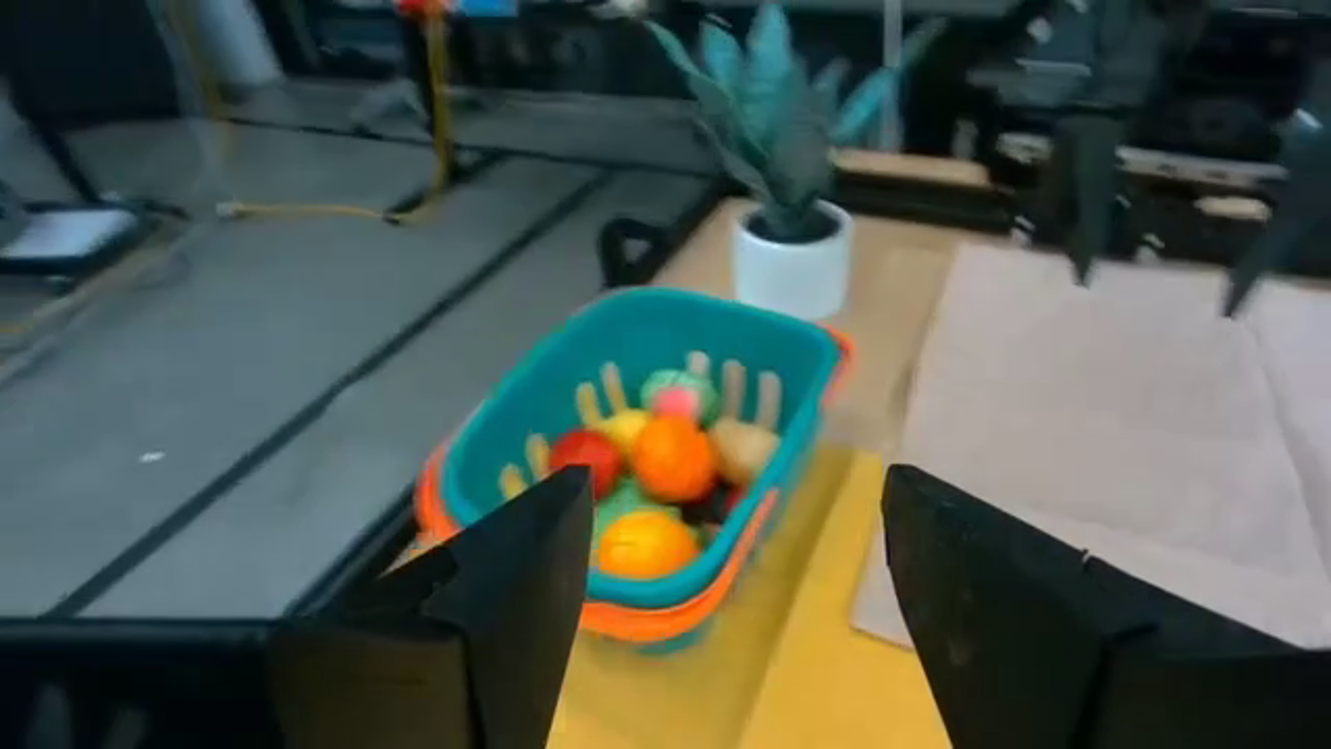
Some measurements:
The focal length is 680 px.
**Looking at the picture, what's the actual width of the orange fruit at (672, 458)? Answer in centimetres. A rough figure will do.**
Approx. 5 centimetres

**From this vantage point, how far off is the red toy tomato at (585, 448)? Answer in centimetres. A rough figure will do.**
Approx. 39 centimetres

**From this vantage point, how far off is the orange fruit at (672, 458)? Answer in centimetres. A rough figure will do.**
Approx. 38 centimetres

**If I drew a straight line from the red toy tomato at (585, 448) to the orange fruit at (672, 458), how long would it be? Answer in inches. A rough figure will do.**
Approx. 2 inches

